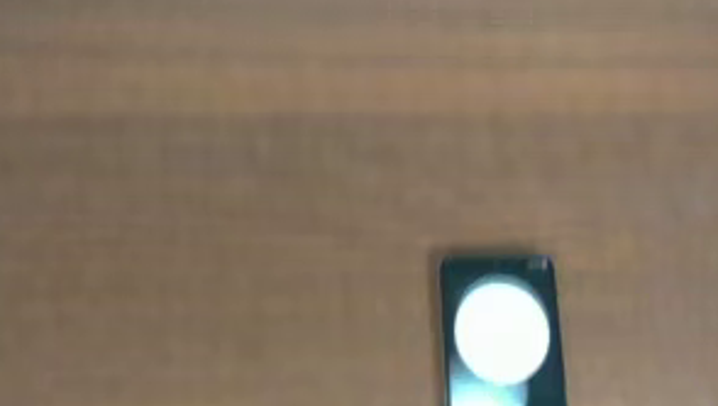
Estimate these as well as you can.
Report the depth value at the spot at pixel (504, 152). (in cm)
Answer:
About 51.3 cm
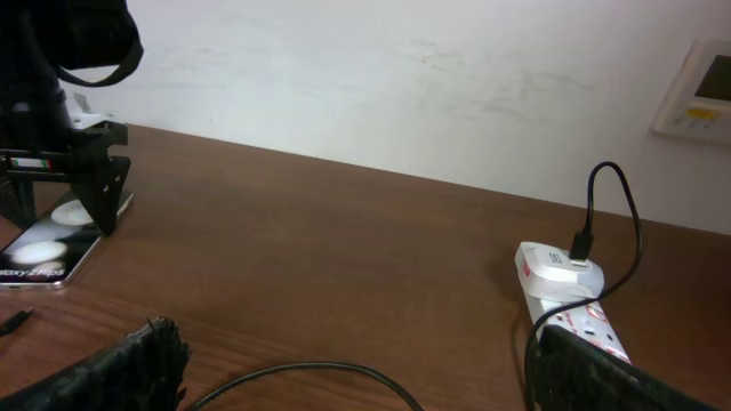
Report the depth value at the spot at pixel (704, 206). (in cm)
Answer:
About 57.2 cm
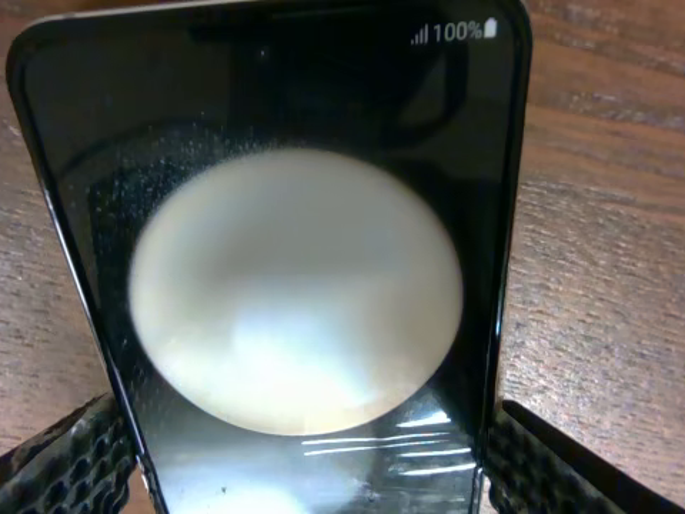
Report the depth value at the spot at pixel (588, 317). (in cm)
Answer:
About 9.4 cm
